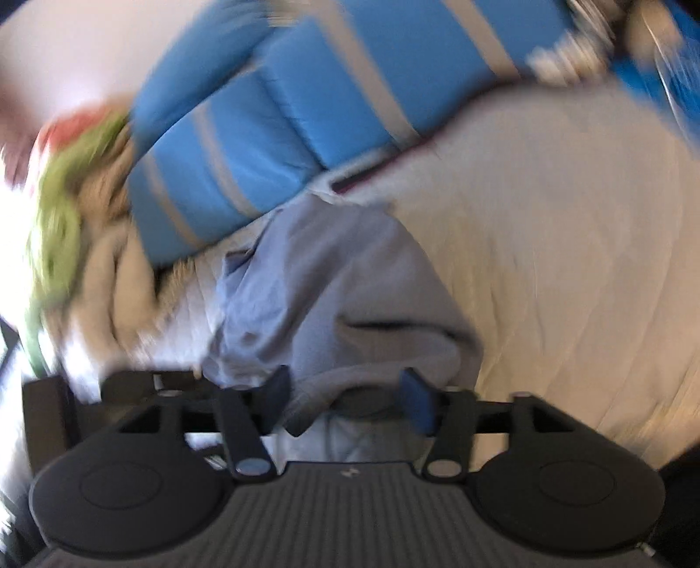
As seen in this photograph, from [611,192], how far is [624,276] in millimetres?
102

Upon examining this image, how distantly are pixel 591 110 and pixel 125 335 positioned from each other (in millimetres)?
1107

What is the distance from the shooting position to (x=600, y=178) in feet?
0.757

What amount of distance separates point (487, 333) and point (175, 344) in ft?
1.951

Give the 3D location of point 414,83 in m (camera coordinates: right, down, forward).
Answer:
(0.111, -0.357, 0.454)

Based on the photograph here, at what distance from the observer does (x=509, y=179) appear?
1.050ft

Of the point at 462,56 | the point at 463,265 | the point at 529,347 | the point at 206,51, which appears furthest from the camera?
the point at 206,51

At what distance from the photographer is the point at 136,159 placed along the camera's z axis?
0.835 metres

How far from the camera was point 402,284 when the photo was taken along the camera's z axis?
21.8 centimetres

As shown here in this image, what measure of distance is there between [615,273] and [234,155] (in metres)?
0.706

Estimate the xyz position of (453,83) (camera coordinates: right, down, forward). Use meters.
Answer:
(0.173, -0.349, 0.431)

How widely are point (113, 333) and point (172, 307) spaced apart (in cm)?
22.1

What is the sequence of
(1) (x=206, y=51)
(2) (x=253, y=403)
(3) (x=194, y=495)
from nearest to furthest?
(3) (x=194, y=495) < (2) (x=253, y=403) < (1) (x=206, y=51)

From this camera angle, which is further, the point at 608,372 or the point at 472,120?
the point at 472,120

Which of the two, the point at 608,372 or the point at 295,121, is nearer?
the point at 608,372

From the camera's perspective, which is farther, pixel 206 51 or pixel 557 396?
pixel 206 51

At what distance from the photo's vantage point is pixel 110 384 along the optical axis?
20.1 centimetres

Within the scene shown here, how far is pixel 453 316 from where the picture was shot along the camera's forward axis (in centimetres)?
20.5

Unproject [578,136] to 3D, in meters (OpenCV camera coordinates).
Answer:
(0.278, -0.192, 0.283)

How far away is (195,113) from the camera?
63.0 cm

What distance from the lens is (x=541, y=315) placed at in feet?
0.644

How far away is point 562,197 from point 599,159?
91 millimetres

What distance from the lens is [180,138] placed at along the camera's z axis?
0.657 metres
